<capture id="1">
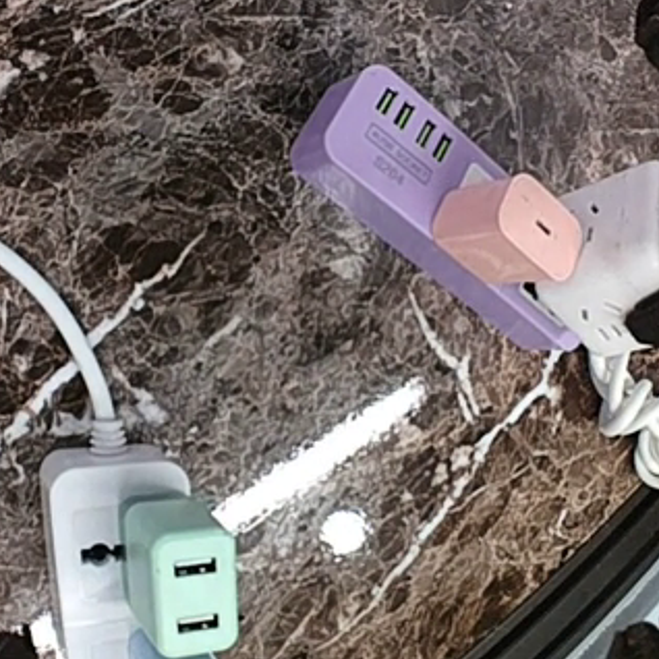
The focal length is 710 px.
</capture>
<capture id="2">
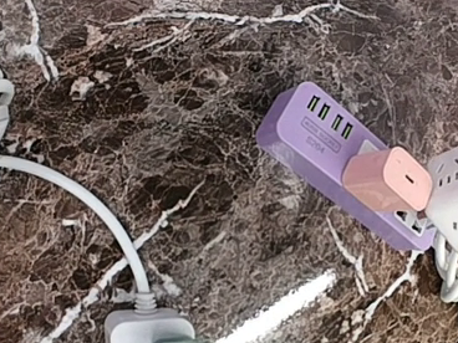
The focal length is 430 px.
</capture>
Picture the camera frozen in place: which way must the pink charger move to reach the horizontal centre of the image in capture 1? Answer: left
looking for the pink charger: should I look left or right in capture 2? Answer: right
